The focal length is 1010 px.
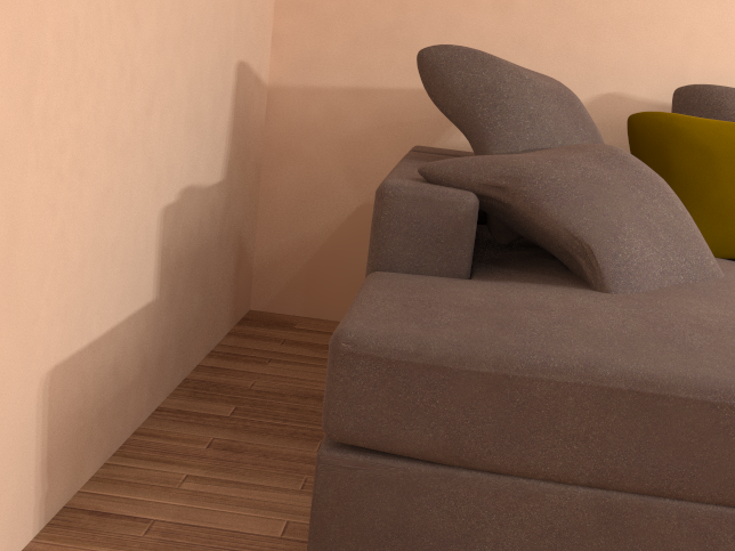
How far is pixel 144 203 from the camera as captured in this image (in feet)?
8.55

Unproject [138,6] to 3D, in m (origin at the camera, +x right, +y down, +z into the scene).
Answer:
(-0.53, -0.62, 2.39)

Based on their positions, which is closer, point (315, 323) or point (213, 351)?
point (213, 351)

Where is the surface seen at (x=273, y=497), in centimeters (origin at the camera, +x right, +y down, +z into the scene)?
(-23, 54, 243)

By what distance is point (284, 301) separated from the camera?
4102 millimetres

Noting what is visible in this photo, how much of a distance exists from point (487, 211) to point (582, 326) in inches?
26.2

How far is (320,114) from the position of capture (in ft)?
12.9

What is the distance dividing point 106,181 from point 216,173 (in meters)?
1.00

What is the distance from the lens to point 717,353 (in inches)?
78.1

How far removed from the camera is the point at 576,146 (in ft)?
9.17

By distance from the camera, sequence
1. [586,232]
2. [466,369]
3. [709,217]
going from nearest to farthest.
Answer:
[466,369] < [586,232] < [709,217]

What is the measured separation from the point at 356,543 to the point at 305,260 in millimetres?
2151

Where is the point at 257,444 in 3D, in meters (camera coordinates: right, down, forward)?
(-0.30, 0.46, 2.75)

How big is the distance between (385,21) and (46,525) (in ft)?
7.71

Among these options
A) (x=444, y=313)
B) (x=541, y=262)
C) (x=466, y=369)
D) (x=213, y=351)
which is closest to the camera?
(x=466, y=369)

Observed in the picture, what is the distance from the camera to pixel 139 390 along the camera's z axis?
276 cm

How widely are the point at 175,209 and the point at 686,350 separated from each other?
1519 mm

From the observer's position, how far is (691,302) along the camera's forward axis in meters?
2.31

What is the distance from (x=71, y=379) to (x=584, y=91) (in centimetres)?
233

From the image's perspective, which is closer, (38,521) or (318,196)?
(38,521)

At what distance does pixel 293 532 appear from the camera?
2.27 metres

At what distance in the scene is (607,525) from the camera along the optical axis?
6.35 feet

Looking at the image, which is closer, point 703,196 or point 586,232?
point 586,232
